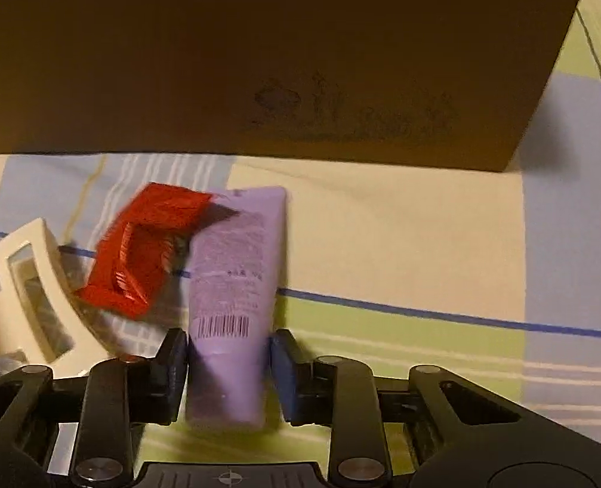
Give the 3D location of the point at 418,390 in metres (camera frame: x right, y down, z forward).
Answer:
(0.025, 0.030, 0.086)

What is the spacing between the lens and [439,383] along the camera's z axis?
88mm

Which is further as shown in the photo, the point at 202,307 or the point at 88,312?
the point at 88,312

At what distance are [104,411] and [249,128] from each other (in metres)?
0.155

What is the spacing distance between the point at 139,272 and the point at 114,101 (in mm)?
84

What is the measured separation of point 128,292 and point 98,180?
85mm

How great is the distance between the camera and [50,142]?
22.0 centimetres

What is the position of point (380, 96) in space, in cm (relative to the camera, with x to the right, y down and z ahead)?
(3.4, -5.9, 17.3)

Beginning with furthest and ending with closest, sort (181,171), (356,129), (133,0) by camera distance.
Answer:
(181,171)
(356,129)
(133,0)

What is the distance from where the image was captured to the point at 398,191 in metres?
0.206

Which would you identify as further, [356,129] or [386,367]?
[356,129]

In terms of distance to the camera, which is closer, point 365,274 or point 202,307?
point 202,307

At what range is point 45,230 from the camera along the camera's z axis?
179 mm

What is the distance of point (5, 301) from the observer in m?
0.160

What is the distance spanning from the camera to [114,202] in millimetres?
211

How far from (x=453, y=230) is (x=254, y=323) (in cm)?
10.5

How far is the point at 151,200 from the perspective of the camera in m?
0.192

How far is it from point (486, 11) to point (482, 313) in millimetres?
118

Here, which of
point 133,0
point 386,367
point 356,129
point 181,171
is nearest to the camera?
point 133,0

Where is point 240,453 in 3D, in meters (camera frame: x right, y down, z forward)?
(-0.021, 0.080, 0.156)

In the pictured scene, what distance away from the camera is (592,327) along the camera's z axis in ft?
0.554

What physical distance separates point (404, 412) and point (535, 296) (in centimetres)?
12.3

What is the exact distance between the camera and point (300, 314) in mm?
181
